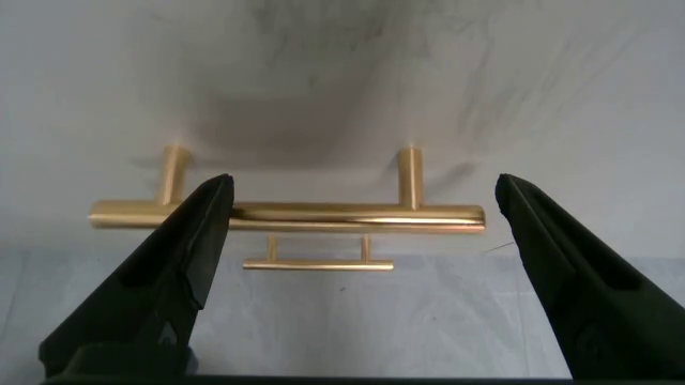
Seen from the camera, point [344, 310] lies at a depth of 500 mm.
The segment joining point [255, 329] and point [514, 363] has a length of 359 mm.
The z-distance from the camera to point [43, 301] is 524 mm.
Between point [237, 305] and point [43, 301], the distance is 299 mm.
